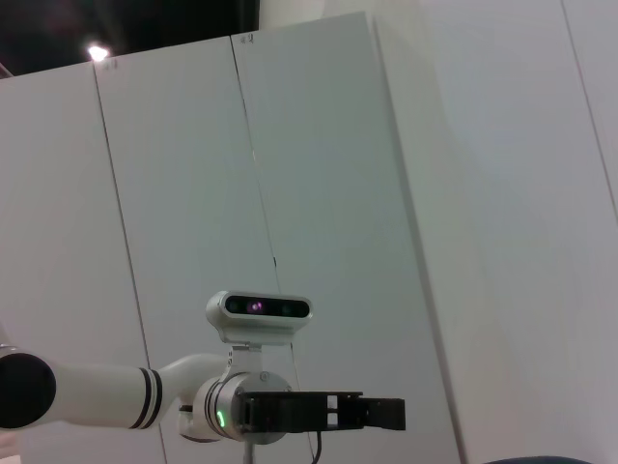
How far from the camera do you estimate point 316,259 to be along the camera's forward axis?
58.28 inches

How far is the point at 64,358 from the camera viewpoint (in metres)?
1.475

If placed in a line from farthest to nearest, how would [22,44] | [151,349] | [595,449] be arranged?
1. [22,44]
2. [151,349]
3. [595,449]

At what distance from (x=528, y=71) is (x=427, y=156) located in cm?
45.5

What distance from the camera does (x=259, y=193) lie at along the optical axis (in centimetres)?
148.8

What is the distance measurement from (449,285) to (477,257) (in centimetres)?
19.7

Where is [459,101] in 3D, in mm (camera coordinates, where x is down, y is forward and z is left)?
(-233, 1034, -252)

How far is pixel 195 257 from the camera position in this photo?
147.9 centimetres

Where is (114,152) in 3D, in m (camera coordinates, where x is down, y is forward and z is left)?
(-0.208, 1.484, 0.508)

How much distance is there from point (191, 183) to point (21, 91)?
482 millimetres

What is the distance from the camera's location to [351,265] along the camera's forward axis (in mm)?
1479

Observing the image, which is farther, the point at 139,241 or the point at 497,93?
the point at 139,241

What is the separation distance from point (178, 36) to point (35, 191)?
3490 mm

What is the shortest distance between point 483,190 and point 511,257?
12.9 centimetres

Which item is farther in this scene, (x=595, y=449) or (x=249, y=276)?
(x=249, y=276)

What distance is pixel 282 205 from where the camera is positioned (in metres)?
1.487

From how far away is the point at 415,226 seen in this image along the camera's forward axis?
1.467m

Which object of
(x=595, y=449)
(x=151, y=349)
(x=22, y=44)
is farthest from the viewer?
(x=22, y=44)

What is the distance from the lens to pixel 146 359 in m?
1.466

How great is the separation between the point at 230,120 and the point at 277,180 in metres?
0.195

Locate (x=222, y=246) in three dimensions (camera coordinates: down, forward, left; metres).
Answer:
(0.032, 1.481, 0.236)

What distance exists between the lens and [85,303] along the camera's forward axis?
4.830 feet

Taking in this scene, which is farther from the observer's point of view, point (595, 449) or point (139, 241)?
point (139, 241)
